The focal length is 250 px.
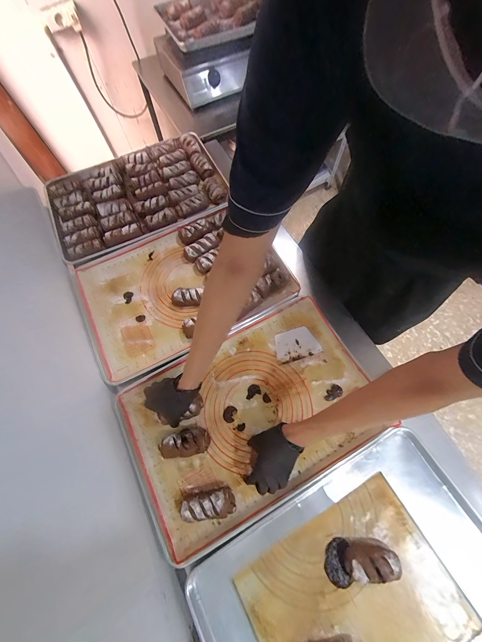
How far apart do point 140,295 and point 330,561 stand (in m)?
0.793

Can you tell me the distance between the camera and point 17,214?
83.3cm

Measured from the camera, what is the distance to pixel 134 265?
79.2 cm

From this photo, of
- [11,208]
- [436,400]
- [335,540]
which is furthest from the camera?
[11,208]

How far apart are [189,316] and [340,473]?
550 millimetres

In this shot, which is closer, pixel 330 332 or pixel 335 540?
pixel 335 540

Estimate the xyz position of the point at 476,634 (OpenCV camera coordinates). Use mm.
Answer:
(433, 576, 463)

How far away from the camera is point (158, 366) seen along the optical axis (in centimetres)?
66.4

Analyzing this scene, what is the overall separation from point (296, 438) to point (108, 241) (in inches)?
30.46

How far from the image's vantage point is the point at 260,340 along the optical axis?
0.727m

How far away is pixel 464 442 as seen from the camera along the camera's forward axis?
127.2 cm

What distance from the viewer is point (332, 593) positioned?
0.503 metres

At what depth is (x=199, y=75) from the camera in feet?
3.076

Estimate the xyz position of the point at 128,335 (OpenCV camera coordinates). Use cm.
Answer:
(-31.6, 4.0, 71.1)

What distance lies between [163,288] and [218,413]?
1.316 ft

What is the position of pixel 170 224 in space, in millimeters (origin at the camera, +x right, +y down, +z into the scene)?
(-230, -314, 820)

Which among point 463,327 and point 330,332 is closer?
point 330,332

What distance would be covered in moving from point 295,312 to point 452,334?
3.955ft

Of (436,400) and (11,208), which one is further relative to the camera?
(11,208)

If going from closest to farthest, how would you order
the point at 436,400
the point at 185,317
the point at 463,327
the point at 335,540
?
the point at 436,400 < the point at 335,540 < the point at 185,317 < the point at 463,327

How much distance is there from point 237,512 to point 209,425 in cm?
19.1

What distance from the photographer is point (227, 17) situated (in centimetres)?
92.4

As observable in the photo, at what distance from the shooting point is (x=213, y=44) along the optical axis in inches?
36.24
